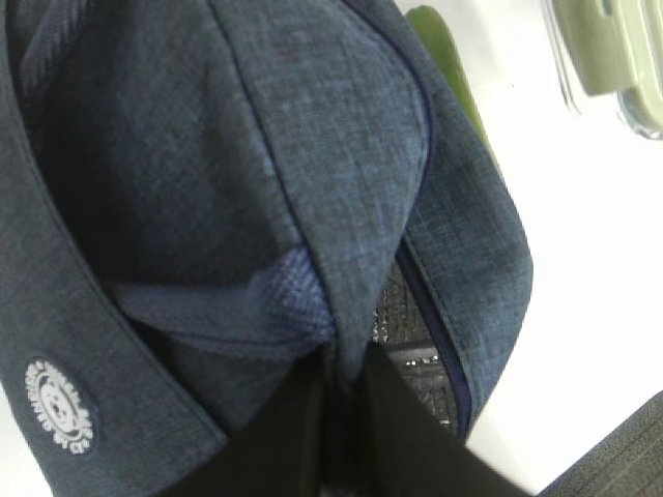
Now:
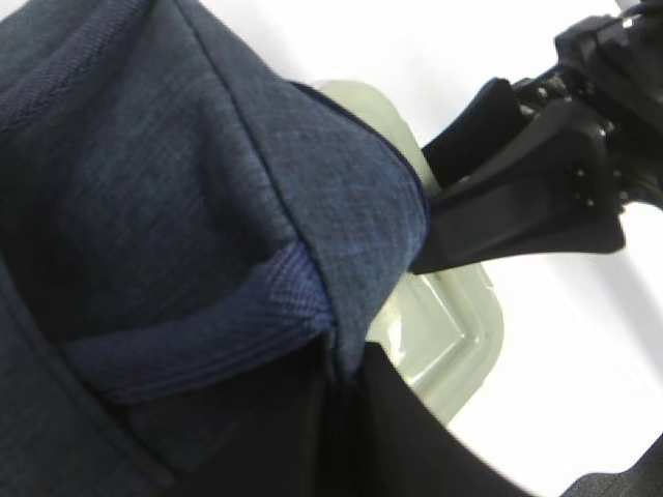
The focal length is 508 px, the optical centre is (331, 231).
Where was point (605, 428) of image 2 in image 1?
out of view
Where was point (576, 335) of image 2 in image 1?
out of view
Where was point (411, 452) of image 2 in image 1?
on the gripper
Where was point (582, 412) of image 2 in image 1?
out of view
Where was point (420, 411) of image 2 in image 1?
on the gripper
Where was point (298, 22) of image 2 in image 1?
out of view
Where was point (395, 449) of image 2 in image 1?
on the gripper
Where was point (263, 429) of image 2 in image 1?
on the gripper
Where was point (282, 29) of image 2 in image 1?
out of view
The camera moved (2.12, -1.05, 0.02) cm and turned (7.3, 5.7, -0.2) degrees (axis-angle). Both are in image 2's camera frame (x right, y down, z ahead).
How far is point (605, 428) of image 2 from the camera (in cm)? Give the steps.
Match in image 1: out of view, so can't triangulate
Estimated depth ~ 39.1 cm
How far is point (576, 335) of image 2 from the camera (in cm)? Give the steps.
Match in image 1: out of view, so can't triangulate
Estimated depth ~ 41.3 cm
